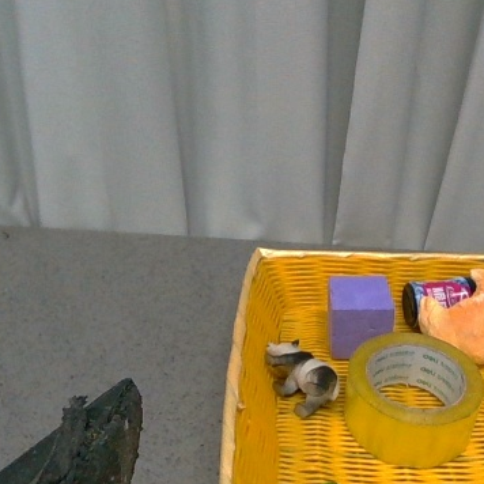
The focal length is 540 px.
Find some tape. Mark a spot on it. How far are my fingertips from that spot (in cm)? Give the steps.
Where the fingertips would meet: pixel (365, 399), depth ≈ 10.2 cm
Tape: pixel (422, 438), depth ≈ 40.4 cm
Forward = object depth - fingertip depth = 40.4 - 10.2 = 30.2 cm
Right of the fingertips ≈ 7.3 cm
Down from the fingertips ≈ 8.4 cm
Total distance = √(forward² + right² + down²) = √(30.2² + 7.3² + 8.4²) = 32.2 cm
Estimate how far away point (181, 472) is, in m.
0.417
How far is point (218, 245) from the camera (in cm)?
72.4
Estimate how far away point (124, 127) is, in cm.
65.2
